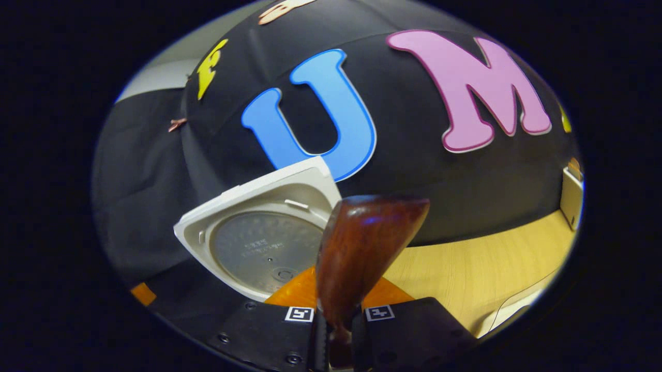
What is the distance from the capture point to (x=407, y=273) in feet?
1.249

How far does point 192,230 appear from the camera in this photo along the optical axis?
0.149 m

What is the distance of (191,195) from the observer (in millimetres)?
567

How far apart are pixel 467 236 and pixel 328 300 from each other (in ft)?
1.562

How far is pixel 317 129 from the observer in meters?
0.301

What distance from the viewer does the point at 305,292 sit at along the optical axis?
0.086 meters

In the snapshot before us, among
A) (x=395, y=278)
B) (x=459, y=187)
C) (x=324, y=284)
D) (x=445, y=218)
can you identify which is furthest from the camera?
(x=395, y=278)

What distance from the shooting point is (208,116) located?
15.23 inches

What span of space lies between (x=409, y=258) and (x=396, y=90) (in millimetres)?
499

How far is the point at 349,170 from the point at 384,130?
0.111 meters

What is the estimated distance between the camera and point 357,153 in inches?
11.77

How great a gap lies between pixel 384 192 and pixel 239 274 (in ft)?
1.059

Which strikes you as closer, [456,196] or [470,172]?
[470,172]

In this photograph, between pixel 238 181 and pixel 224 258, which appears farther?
pixel 238 181

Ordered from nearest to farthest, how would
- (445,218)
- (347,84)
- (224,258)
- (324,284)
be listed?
(324,284)
(224,258)
(347,84)
(445,218)

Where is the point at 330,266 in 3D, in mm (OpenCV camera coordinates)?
(-1, 35, 62)

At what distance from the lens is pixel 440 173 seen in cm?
27.1

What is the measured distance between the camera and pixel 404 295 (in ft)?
0.247

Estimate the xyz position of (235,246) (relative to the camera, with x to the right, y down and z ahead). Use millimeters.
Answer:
(-119, 79, 171)

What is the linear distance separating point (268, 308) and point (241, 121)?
0.442 m

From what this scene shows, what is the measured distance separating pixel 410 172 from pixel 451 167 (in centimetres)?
8.6

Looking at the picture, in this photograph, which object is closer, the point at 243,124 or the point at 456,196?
the point at 456,196

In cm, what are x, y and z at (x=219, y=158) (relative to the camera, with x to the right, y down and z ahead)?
(-38.0, -12.2, 45.8)
